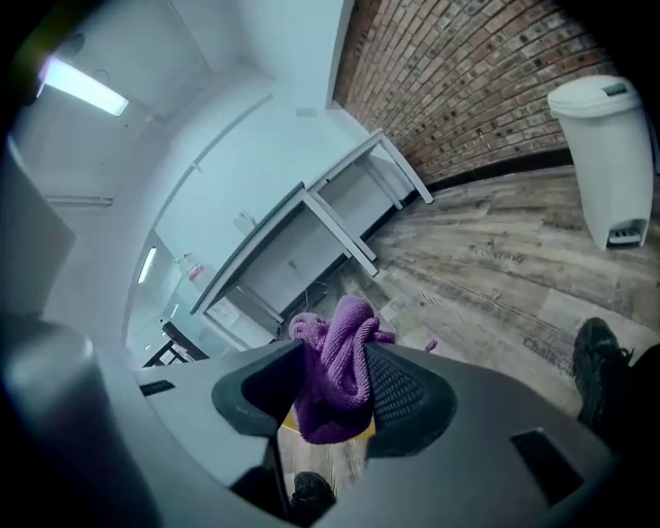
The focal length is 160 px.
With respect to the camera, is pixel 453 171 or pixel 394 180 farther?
pixel 394 180

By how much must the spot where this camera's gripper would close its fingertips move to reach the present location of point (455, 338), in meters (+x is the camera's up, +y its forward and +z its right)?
(-0.164, 0.256, 0.361)

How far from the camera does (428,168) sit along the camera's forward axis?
114.0cm

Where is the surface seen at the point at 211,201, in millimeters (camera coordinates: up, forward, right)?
(693, 1375, -1341)

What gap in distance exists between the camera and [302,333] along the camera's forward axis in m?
0.10

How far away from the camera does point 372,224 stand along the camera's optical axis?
170.0 centimetres

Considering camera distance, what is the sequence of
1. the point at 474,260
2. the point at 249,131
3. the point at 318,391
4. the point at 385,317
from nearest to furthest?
the point at 318,391, the point at 474,260, the point at 385,317, the point at 249,131

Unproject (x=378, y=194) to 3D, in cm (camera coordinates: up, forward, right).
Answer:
(79.4, 162.8, 50.1)

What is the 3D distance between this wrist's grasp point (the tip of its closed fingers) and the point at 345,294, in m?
1.04

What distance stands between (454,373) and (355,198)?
68.18 inches

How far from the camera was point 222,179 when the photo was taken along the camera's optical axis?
1346mm

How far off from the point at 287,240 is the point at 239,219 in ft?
1.96

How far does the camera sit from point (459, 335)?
36.0 centimetres

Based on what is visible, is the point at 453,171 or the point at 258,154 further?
the point at 258,154

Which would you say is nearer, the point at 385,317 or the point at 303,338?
the point at 303,338

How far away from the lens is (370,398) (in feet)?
0.26

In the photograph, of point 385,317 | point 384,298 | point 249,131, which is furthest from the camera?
point 249,131

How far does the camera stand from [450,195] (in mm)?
1005

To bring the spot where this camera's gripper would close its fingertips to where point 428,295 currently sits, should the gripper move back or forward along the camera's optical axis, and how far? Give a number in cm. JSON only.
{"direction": "forward", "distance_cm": 45.9}

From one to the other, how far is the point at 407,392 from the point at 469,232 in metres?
0.86

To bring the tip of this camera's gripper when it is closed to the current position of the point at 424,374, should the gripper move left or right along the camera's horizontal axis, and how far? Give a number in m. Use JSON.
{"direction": "right", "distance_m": 0.045}

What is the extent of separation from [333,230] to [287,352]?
2.889 ft

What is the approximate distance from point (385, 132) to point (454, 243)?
4.151 ft

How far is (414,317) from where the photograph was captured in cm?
54.7

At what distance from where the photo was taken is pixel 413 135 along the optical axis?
98.1 cm

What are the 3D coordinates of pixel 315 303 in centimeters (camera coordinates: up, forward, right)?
(-36.3, 141.8, -18.1)

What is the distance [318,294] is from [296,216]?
0.83m
